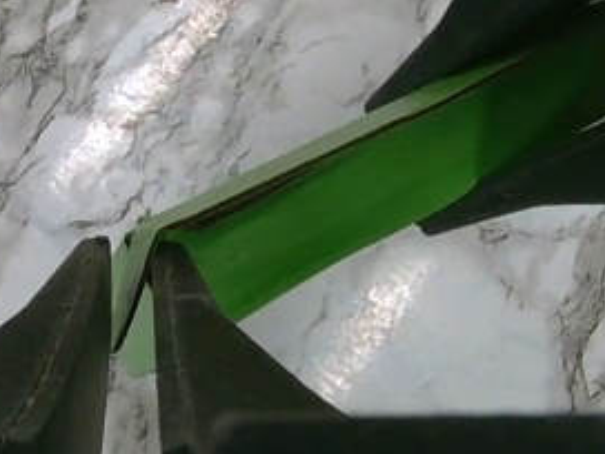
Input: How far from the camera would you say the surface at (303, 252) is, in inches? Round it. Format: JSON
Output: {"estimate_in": 7}
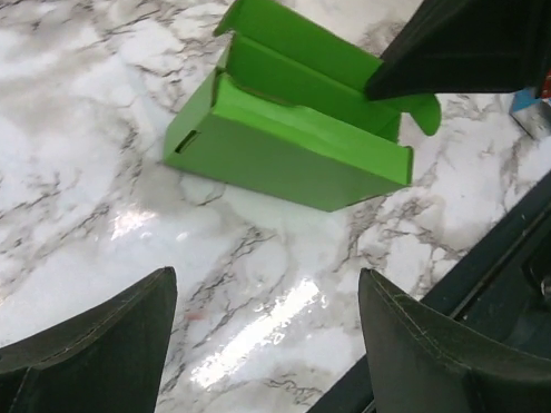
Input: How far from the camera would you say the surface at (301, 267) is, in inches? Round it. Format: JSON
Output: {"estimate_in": 12}
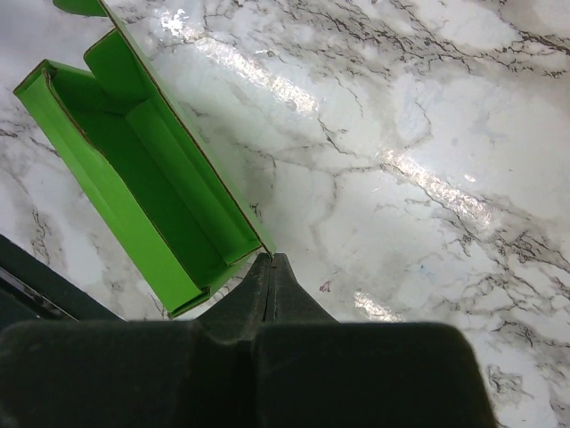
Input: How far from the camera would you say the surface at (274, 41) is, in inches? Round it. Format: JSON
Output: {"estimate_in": 9}
